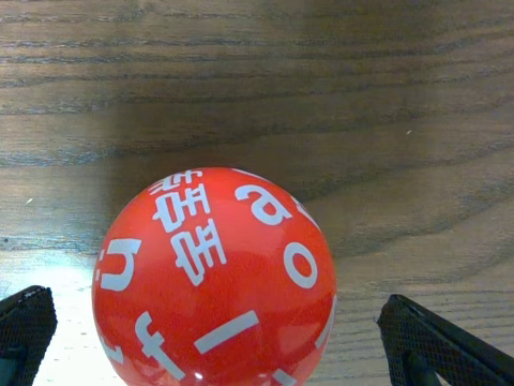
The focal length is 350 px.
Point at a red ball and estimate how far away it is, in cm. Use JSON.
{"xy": [213, 290], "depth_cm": 6.8}
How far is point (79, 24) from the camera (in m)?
0.12
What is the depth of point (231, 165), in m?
0.13
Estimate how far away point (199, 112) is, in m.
0.12
